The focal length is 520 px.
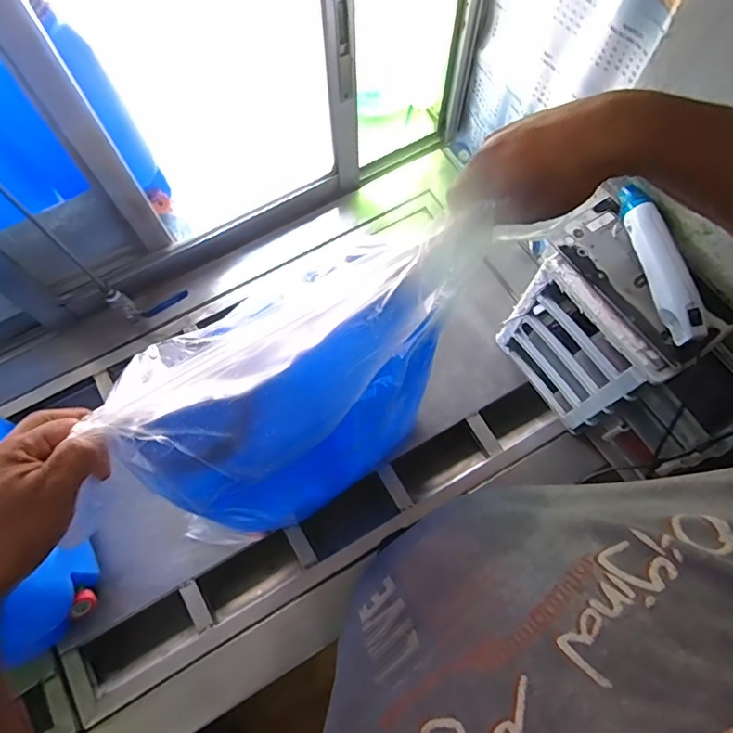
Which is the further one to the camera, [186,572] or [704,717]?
[186,572]

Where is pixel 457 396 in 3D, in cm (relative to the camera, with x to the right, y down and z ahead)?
(16.1, 5.3, 91.7)

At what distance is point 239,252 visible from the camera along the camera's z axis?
106.5 centimetres

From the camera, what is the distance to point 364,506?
860mm

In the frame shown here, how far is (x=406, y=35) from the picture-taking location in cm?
106.8

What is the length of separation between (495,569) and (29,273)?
865 millimetres

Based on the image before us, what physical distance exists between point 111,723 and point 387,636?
0.610m

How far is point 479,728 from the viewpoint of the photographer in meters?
0.253

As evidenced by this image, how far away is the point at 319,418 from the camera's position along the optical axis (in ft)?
1.428

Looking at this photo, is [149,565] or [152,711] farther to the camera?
[149,565]

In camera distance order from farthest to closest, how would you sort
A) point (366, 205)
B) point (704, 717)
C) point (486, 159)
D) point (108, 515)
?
point (366, 205) > point (108, 515) > point (486, 159) > point (704, 717)

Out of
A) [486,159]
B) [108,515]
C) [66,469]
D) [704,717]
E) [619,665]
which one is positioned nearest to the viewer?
[704,717]

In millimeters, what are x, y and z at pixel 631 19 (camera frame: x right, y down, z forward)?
(329, -431, 644)

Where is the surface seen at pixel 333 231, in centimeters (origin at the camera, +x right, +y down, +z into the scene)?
(-6.6, -27.1, 104.4)

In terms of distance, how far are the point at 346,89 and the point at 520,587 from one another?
32.26 inches

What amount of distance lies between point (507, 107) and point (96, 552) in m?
1.009

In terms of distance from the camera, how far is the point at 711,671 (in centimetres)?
21.1

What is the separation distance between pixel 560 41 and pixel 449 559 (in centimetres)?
74.6

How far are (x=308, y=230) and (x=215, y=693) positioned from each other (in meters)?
0.809

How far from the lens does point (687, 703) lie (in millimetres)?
206

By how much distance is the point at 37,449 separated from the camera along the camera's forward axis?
1.038 ft

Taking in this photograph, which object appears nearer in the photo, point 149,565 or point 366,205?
point 149,565

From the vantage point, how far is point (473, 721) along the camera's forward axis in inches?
10.19
